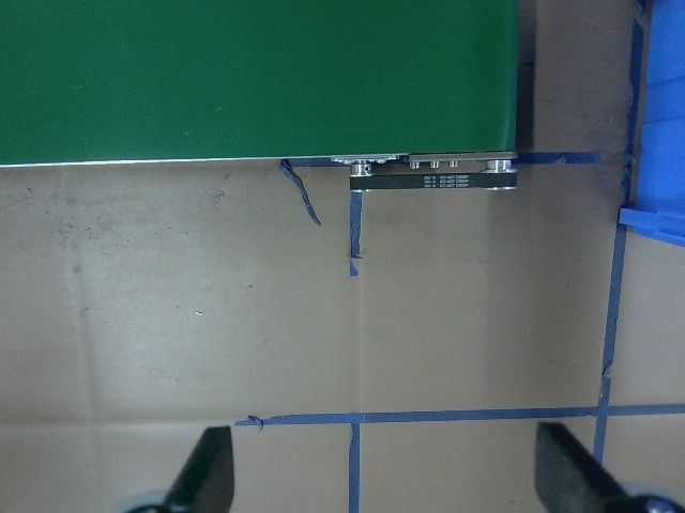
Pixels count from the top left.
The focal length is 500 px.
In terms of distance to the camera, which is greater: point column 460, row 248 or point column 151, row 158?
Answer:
Point column 460, row 248.
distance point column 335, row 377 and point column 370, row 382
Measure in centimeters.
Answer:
3 centimeters.
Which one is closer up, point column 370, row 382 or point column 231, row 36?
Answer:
Point column 231, row 36.
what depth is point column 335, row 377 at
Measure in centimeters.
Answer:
47 centimeters.
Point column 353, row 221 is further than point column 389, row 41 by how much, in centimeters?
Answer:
9 centimeters.
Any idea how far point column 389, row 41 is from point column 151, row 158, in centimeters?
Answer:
19 centimeters.
